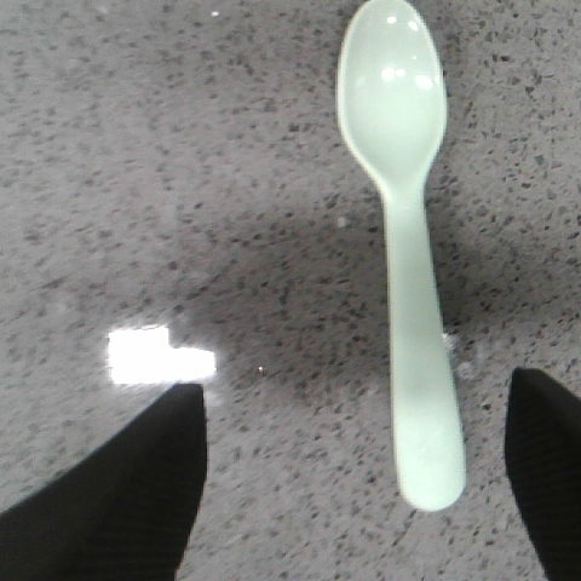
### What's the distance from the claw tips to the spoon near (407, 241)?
7.4 cm

